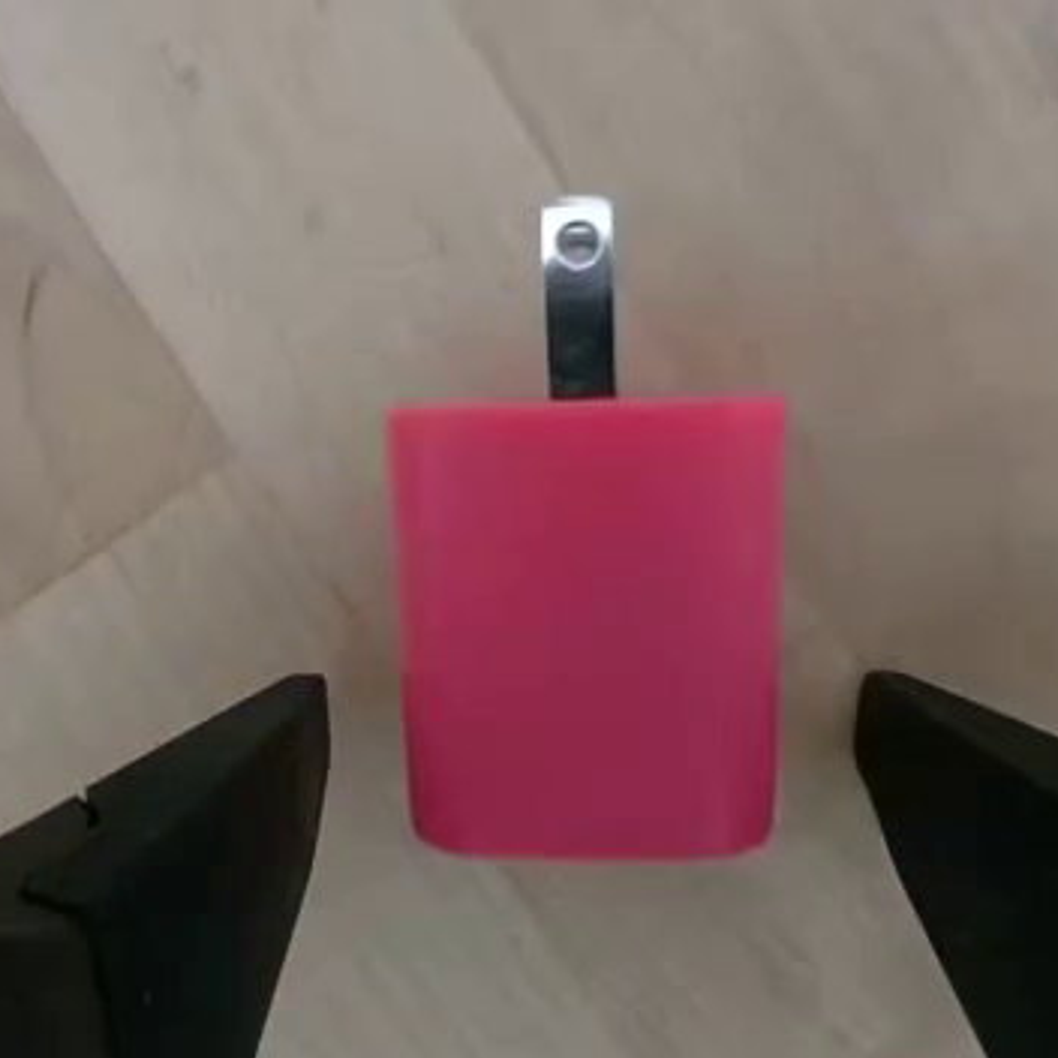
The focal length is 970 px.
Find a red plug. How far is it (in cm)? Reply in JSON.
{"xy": [584, 626], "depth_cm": 7.3}
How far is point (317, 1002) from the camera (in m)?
0.12
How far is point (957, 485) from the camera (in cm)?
10.3
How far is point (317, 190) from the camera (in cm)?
10.7
